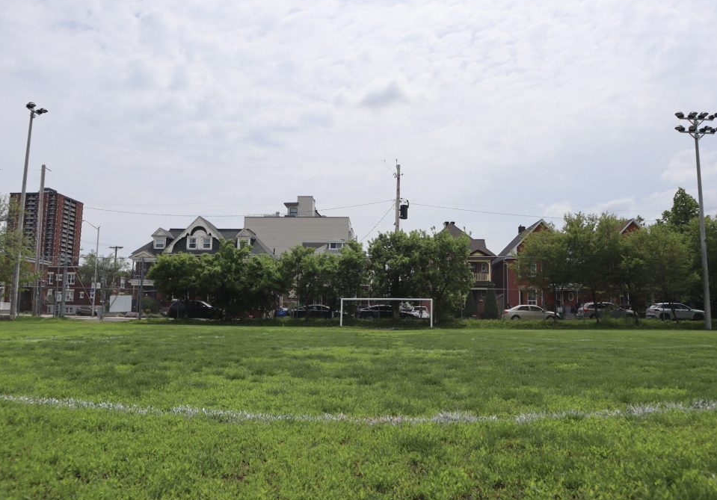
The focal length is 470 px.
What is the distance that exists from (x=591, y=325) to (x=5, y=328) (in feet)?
108

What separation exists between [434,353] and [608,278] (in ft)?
91.2

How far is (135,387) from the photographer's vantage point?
6194 mm

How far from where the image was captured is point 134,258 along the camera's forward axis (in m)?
54.9

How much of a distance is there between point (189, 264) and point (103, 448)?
32204 millimetres

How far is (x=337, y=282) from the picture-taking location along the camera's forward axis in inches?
1337

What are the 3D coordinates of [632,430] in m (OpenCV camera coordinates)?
(2.44, 1.60, 4.20)

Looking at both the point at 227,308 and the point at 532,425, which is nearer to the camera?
the point at 532,425

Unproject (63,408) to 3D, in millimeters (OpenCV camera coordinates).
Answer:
(-3144, 1689, 5014)

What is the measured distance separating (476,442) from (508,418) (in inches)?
36.6

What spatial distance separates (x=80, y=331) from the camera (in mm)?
18501

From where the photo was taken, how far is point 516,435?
13.5 ft

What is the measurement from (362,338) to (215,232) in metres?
39.7

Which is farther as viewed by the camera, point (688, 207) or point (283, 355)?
point (688, 207)

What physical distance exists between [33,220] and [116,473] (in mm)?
63726

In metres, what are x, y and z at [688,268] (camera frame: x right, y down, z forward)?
(22.49, 1.29, 32.31)

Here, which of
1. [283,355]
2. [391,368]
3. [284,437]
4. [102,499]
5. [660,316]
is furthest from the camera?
[660,316]

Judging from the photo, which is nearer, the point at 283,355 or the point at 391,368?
the point at 391,368

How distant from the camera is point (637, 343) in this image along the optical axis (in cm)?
1462

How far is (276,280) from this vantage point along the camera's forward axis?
3413 cm

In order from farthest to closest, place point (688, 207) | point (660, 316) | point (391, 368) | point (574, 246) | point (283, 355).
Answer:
point (688, 207) → point (660, 316) → point (574, 246) → point (283, 355) → point (391, 368)

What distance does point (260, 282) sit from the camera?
33939 millimetres

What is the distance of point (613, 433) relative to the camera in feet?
13.5
